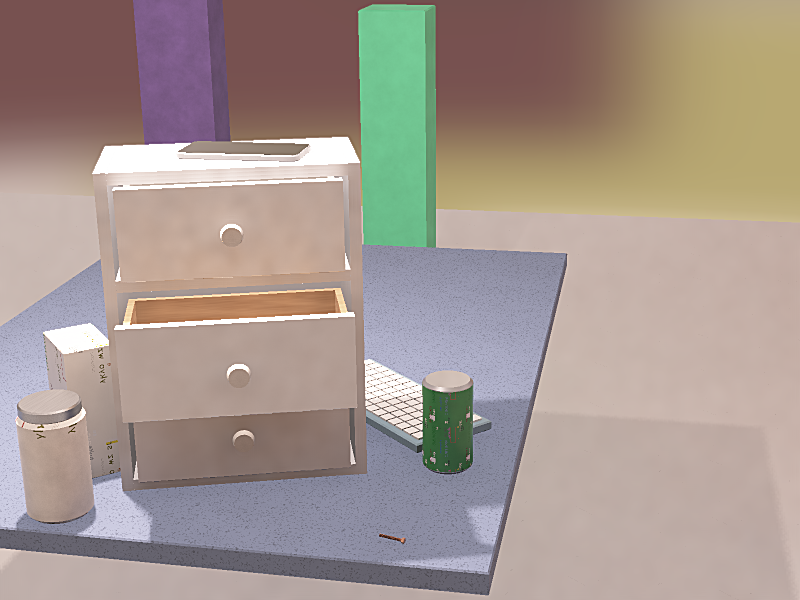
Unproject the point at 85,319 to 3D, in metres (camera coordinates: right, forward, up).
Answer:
(-0.560, 2.186, -0.035)

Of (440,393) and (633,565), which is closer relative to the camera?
(440,393)

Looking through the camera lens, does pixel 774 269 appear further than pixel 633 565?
Yes

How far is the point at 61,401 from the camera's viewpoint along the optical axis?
4.806 ft

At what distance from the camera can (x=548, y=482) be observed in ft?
10.855

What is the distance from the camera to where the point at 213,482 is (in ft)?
5.163

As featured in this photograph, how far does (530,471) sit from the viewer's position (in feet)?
11.062

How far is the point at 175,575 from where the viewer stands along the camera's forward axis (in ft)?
9.461

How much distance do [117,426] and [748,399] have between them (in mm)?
2709

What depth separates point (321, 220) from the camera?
1.471 m

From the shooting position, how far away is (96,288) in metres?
2.355

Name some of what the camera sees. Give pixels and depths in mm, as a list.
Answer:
- phone (244, 151): 1499 mm
- jar (54, 456): 1448 mm

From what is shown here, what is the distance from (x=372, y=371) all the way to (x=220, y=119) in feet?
5.201

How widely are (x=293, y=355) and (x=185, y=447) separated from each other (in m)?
0.236

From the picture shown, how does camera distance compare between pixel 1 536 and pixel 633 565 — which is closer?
pixel 1 536

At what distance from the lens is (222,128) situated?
331.1 centimetres

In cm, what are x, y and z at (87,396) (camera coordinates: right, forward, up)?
(-39.7, 156.0, -12.3)

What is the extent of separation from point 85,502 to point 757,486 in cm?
224.1
